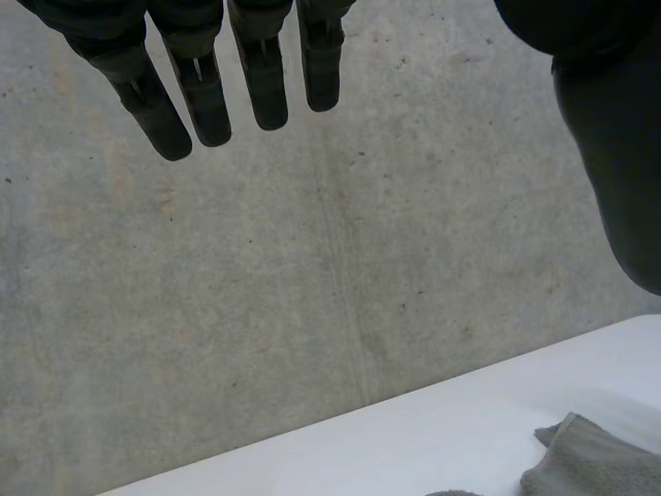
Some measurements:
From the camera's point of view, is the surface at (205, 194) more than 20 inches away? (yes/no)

yes

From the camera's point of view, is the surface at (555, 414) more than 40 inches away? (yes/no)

no

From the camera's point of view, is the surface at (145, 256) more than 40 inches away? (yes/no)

no

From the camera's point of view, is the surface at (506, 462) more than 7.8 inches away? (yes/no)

yes

